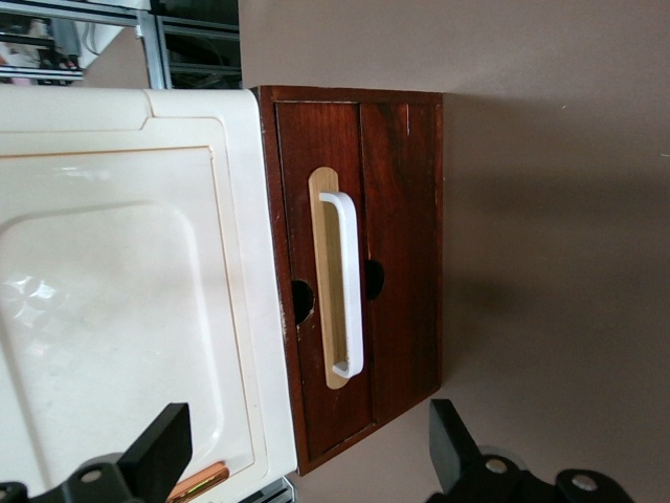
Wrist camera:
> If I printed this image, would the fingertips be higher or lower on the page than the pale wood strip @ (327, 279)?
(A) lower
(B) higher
A
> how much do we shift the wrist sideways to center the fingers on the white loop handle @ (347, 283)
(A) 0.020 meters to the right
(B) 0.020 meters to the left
A
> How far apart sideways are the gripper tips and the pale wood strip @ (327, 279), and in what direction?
0.004 meters to the right
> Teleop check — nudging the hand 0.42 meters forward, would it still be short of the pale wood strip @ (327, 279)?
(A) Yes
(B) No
B
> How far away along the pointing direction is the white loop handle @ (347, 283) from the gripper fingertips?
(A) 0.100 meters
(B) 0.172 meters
B
